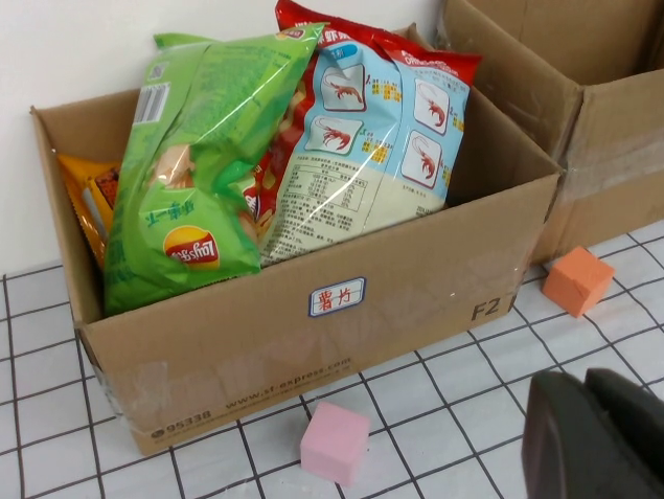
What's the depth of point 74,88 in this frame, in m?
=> about 0.459 m
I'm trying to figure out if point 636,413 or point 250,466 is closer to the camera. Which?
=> point 636,413
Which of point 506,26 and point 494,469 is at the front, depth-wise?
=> point 494,469
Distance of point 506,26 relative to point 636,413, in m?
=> about 0.525 m
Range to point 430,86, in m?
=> about 0.422 m
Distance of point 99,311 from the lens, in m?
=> about 0.398 m
